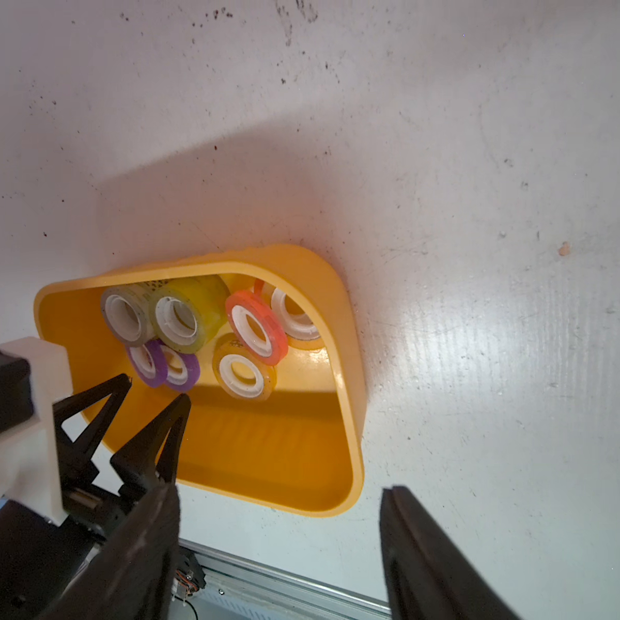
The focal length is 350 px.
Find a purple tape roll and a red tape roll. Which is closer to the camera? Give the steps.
Purple tape roll: pixel (149, 362), depth ≈ 29.7 cm
Red tape roll: pixel (246, 306), depth ≈ 22.6 cm
Compare the depths: 22.6 < 29.7
Closer to the camera: red tape roll
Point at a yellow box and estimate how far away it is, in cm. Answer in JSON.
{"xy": [273, 453], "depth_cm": 26.9}
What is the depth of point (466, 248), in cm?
18.0
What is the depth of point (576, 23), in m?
0.132
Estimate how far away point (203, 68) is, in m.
0.198
